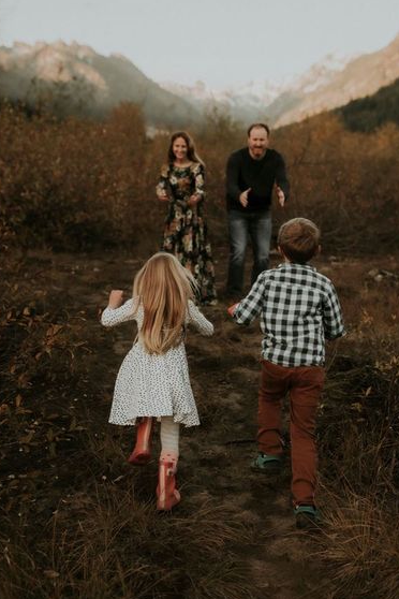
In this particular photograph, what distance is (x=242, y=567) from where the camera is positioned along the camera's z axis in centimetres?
268

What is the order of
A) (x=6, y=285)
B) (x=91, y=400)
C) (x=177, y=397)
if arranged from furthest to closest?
(x=6, y=285) > (x=91, y=400) > (x=177, y=397)

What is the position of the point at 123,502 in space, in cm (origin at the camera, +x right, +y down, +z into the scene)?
(-39, 106, 298)

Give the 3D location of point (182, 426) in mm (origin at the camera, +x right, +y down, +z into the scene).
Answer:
(-122, 932, 4211)

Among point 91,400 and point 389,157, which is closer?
point 91,400

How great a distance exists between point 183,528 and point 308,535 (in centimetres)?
64

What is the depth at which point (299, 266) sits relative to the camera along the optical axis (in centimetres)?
323

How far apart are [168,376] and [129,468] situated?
0.79m

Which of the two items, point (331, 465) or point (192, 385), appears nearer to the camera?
point (331, 465)

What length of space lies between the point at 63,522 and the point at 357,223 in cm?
1007

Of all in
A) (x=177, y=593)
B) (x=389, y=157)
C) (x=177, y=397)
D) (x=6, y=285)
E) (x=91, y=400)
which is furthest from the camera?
(x=389, y=157)

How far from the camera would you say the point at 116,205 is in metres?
9.74

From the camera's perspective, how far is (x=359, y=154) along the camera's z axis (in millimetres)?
15188

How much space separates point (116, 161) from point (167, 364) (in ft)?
30.3

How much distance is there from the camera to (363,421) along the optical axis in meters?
4.02

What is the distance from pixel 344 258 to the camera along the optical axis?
10.5 metres

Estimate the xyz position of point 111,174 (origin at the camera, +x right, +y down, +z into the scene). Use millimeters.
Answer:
(-1584, -2236, 10357)

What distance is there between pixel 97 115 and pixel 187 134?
23815 millimetres

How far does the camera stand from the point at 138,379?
3.13 m

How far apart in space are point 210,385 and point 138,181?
22.9 feet

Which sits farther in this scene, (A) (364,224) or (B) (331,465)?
(A) (364,224)

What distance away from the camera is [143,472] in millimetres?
3523

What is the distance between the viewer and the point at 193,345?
588 centimetres
